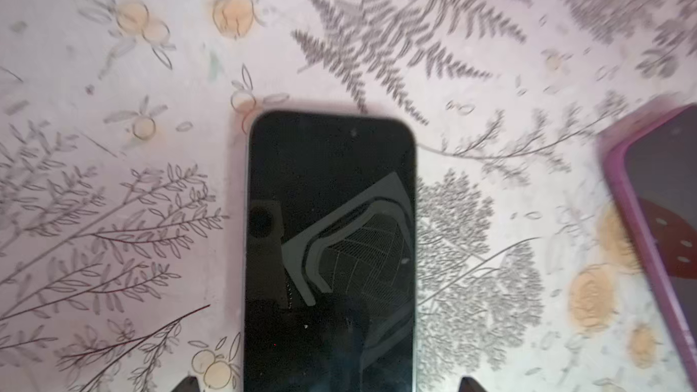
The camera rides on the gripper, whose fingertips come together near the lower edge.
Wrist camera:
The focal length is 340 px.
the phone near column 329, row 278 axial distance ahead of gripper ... 42 millimetres.
